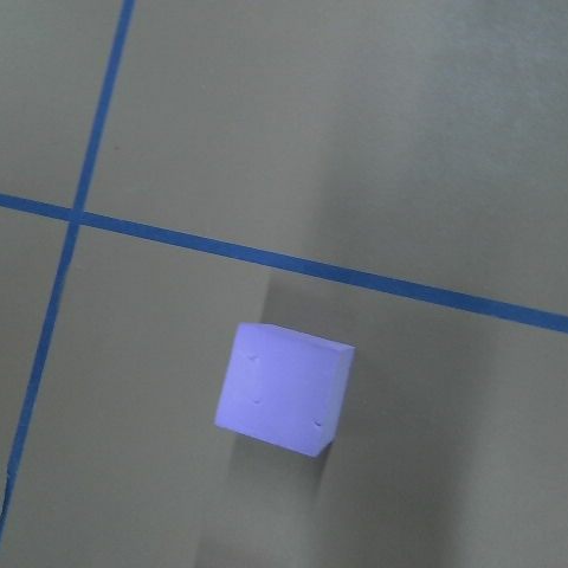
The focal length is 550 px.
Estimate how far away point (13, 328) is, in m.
0.422
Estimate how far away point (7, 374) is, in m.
0.420
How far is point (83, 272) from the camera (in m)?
0.411
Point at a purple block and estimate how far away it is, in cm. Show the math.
Pixel: (286, 375)
Edge pixels: (270, 443), (298, 333)
Apparent size = sqrt((298 - 270)^2 + (443 - 333)^2) = 114 px
Actual size ≈ 6.4 cm
Depth = focal length * actual size / apparent size = 550 * 6.4 / 114 = 30.9 cm
